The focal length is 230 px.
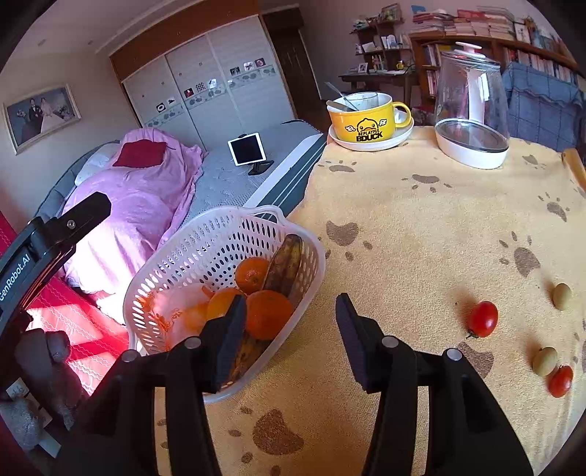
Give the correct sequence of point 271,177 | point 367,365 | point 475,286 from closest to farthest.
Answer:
point 367,365
point 475,286
point 271,177

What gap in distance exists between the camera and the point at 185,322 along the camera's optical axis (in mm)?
166

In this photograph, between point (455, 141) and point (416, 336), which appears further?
point (455, 141)

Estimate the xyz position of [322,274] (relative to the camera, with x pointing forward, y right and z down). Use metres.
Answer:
(0.154, 0.022, 0.023)

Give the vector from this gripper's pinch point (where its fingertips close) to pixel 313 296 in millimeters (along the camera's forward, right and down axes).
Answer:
(15, 14, -1)

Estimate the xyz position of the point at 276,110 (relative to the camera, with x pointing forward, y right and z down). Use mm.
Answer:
(3087, -221, -2037)

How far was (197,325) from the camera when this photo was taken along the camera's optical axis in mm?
170

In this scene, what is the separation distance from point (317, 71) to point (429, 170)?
5037 millimetres

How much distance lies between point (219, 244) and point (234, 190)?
102.2cm

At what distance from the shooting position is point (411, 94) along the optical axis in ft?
4.774

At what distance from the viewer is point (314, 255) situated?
0.564ft

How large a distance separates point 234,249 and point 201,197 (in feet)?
3.917

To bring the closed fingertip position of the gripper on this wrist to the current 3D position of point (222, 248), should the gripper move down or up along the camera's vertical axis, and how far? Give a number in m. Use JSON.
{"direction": "up", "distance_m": 0.028}

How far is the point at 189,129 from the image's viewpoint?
300.6cm

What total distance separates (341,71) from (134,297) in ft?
13.269

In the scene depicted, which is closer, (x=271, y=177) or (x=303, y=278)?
(x=303, y=278)

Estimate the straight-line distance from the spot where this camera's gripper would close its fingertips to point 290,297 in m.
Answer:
0.054

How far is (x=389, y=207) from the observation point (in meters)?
0.261

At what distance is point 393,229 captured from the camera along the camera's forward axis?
0.793 feet

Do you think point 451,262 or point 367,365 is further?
point 451,262

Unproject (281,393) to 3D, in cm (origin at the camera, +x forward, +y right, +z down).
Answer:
(15.6, -0.8, 12.6)

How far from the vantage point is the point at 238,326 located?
99 millimetres

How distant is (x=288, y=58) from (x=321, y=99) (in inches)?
49.84

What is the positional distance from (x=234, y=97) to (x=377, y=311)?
3.621 meters

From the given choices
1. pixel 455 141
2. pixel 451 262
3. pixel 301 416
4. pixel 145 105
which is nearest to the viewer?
pixel 301 416

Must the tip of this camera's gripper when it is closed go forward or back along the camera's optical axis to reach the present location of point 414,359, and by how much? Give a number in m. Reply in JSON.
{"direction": "back", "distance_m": 0.066}

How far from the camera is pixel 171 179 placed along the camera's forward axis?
133.2 centimetres
